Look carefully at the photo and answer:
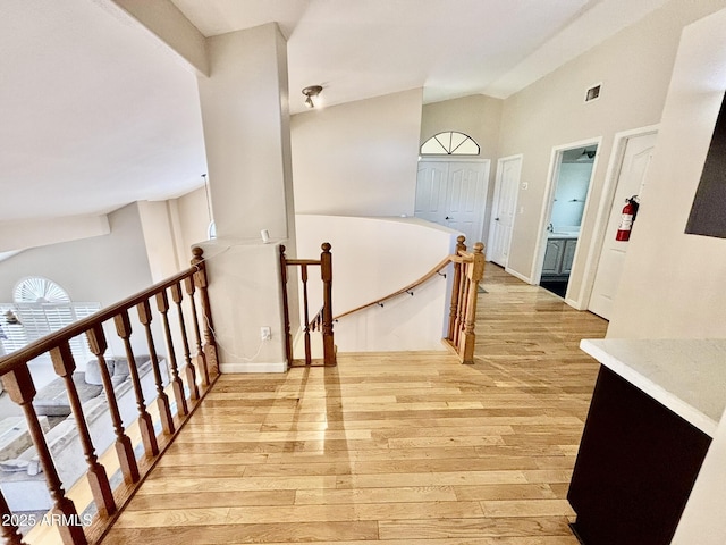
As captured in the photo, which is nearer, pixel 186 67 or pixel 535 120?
pixel 186 67

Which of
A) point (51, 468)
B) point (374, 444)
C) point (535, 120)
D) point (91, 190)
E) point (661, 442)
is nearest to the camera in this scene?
point (661, 442)

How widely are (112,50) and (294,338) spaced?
2239 millimetres

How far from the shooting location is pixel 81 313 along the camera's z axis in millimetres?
6027

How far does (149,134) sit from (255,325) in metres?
1.90

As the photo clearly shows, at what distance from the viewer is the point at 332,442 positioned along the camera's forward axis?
65.4 inches

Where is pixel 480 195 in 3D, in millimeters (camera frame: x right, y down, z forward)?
(2335, -1523, 5902)

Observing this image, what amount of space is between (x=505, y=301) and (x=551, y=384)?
1929 millimetres

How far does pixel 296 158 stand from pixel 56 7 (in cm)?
368

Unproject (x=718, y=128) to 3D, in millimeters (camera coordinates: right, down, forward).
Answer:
(1302, -526, 1087)

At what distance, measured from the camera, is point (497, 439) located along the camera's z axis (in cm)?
170

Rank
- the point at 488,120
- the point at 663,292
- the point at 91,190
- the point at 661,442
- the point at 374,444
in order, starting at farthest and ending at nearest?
the point at 488,120 → the point at 91,190 → the point at 663,292 → the point at 374,444 → the point at 661,442

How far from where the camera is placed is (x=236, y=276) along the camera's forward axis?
209 centimetres

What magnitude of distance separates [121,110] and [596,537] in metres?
3.37

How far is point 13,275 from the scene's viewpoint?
5660 millimetres

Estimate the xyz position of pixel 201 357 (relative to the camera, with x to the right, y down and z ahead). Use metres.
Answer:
(-1.14, 0.60, 2.10)

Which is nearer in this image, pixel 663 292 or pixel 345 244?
pixel 663 292

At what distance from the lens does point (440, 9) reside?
7.75ft

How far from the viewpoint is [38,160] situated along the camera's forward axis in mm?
1998

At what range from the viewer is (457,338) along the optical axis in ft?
8.71

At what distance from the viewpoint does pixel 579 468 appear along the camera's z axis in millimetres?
1207

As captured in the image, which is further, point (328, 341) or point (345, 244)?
point (345, 244)

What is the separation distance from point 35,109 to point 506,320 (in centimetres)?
406
